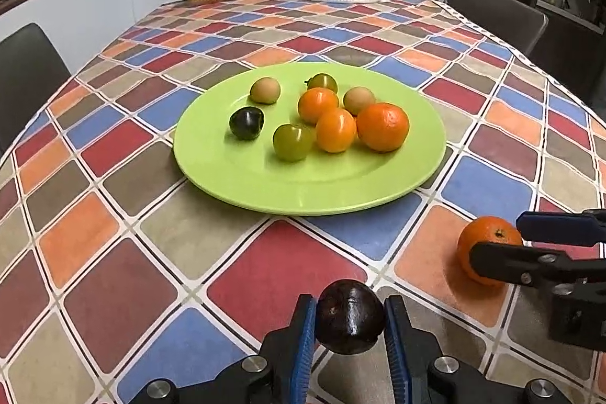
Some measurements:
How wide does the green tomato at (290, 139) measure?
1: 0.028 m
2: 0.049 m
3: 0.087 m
1

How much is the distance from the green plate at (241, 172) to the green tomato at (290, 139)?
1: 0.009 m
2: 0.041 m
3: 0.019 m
2

